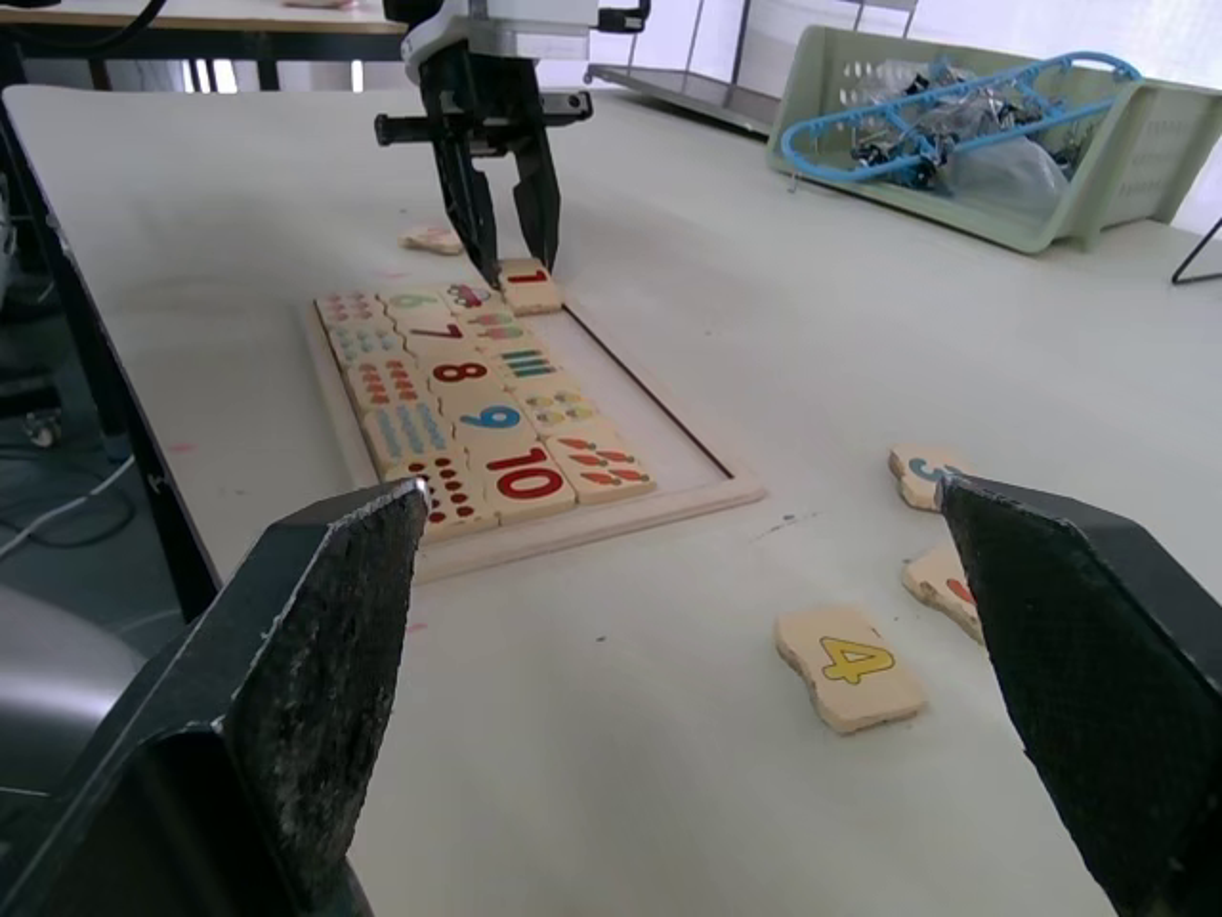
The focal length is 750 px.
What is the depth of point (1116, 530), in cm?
7.4
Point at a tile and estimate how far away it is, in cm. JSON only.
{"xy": [854, 677], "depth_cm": 18.8}
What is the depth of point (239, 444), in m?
0.25
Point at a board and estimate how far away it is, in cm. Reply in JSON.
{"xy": [583, 402], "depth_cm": 28.8}
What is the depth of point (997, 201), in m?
0.59
